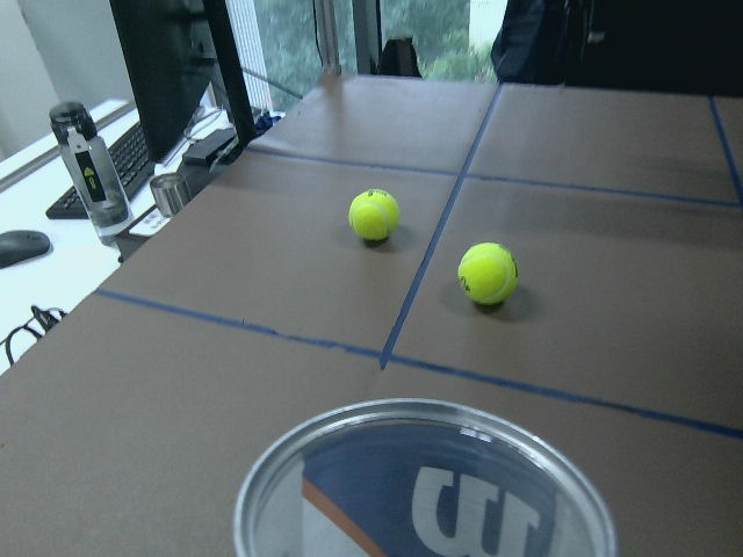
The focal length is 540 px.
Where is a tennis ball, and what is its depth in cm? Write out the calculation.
Pixel: (489, 272)
Opposite edges: (487, 243), (487, 304)
Size in pixels = 304 − 243 = 61 px
Real size ≈ 7.0 cm
Depth = focal length × real size ÷ size in pixels = 540 × 7.0 ÷ 61 = 62.0 cm
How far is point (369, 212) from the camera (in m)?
0.707
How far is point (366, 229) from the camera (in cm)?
72.0
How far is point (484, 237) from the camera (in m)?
0.737
